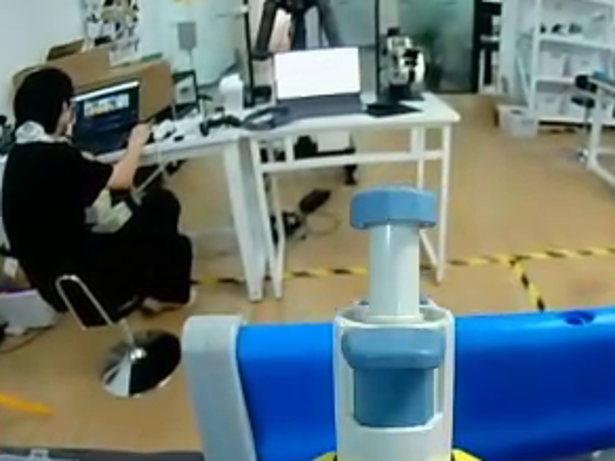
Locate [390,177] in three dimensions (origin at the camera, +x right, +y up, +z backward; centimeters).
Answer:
(56.3, 36.7, -303.0)

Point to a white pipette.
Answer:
[394, 396]

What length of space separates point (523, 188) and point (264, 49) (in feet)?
6.387

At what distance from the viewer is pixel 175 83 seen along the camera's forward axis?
4.020 m

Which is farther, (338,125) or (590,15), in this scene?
(590,15)

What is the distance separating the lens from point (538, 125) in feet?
12.458

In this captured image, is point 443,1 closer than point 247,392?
No

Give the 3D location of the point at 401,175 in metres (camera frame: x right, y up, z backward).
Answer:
(0.645, 0.389, -3.069)

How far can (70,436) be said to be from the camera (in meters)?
1.375

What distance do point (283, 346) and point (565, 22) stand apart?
4.777m

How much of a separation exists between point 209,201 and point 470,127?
2.508m

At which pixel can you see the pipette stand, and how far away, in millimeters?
(580,377), 144 millimeters

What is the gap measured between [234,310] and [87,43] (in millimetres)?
3048

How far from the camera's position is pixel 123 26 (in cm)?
406.1

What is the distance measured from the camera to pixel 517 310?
65.48 inches

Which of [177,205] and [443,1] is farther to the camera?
[443,1]

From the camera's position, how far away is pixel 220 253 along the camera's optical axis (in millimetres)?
2347

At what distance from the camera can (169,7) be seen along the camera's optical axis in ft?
16.498

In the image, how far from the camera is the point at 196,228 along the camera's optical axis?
105.81 inches
